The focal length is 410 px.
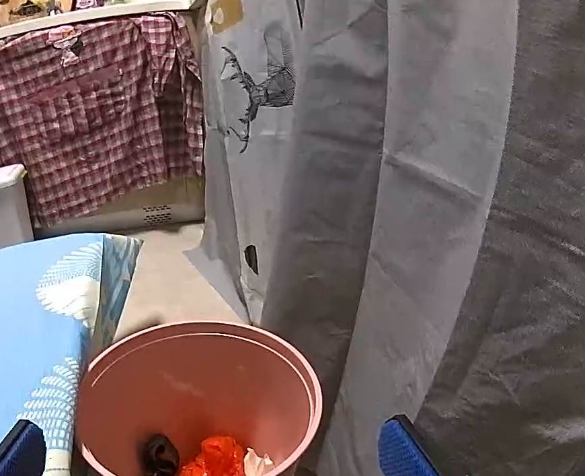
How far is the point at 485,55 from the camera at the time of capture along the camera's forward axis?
22.4 centimetres

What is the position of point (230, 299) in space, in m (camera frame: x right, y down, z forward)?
(-0.157, 0.158, 1.043)

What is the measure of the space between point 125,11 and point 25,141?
1.778 ft

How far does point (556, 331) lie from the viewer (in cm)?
20.4

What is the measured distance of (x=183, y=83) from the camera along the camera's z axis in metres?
1.25

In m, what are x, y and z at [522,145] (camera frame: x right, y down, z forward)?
(0.131, -0.056, 0.203)

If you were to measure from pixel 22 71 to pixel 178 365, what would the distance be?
3.785 feet

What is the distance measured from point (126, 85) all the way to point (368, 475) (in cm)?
127.6

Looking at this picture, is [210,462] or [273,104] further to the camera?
[273,104]

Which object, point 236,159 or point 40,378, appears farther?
point 236,159

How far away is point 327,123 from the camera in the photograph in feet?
1.38

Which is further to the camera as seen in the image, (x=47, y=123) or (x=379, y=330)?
(x=47, y=123)

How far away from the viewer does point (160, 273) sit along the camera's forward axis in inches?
46.09

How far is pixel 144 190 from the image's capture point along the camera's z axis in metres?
1.41

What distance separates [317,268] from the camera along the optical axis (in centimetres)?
46.7

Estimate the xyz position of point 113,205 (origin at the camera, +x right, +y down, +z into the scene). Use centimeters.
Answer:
(-63.5, -13.2, 139.0)

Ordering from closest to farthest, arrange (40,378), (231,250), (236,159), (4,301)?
(40,378) < (4,301) < (236,159) < (231,250)

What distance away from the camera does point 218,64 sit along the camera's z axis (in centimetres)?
66.8

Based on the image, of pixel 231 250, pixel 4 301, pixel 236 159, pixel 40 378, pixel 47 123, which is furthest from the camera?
pixel 47 123

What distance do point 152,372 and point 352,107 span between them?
375mm

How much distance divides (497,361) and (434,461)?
17.7 cm

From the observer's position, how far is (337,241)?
44.7cm

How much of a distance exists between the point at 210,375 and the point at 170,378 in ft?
0.17
